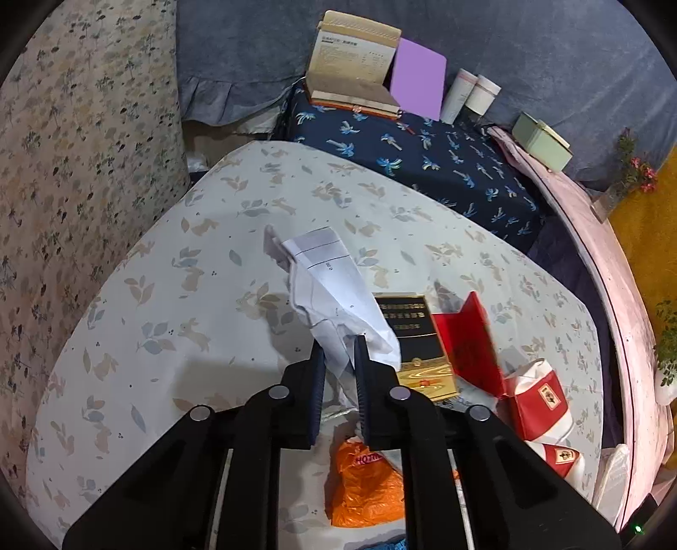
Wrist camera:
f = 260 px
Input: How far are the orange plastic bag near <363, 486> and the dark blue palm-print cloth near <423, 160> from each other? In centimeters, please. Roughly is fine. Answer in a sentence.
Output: A string stretched from the orange plastic bag near <363, 486> to the dark blue palm-print cloth near <423, 160> would measure 50 cm.
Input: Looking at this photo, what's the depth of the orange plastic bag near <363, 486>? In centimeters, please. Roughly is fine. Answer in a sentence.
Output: The range from the camera to the orange plastic bag near <363, 486> is 12 cm.
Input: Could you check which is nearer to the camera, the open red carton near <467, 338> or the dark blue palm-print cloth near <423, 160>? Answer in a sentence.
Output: Of the open red carton near <467, 338> and the dark blue palm-print cloth near <423, 160>, the camera is closer to the open red carton.
